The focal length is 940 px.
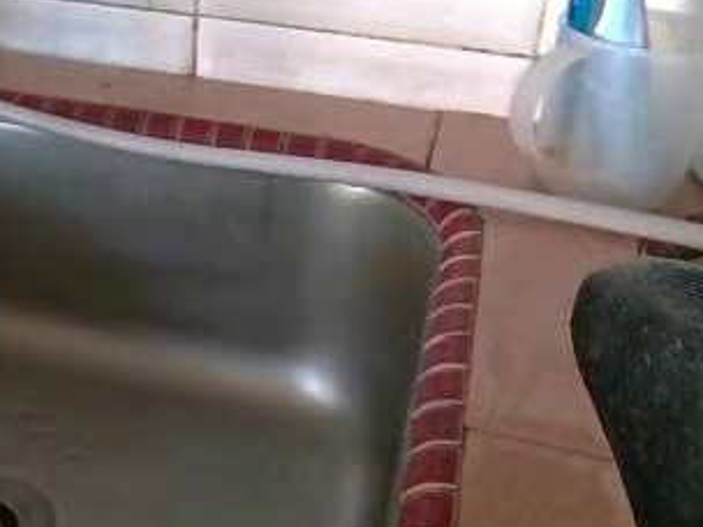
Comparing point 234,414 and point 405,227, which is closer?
point 405,227

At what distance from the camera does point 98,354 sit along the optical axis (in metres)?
0.514

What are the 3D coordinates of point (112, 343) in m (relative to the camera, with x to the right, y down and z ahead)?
(-0.136, 0.045, 0.513)

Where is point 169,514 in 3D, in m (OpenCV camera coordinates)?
(-0.089, 0.122, 0.447)

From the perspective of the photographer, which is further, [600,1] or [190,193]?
[190,193]

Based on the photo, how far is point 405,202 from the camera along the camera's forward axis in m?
0.428

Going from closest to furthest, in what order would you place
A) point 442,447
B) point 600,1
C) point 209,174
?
point 442,447
point 600,1
point 209,174

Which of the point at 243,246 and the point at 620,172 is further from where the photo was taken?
the point at 243,246

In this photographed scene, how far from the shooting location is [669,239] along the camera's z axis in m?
0.402

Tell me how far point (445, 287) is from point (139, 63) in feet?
0.859

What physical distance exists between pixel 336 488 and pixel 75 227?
0.192 metres

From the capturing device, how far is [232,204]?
1.513 ft

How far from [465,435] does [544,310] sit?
8.2 cm

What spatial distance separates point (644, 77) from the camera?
387 mm

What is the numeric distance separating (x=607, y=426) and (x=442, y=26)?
1.390 feet

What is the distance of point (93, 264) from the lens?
494 millimetres

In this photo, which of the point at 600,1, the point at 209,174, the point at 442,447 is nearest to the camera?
the point at 442,447

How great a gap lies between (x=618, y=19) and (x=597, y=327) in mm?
313

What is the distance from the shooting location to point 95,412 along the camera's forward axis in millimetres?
492

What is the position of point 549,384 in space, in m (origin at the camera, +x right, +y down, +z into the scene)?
(0.062, 0.039, 0.313)

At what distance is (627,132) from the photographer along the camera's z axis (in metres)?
0.397

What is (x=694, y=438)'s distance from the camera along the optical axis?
8.4cm

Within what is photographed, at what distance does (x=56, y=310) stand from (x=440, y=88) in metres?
0.247
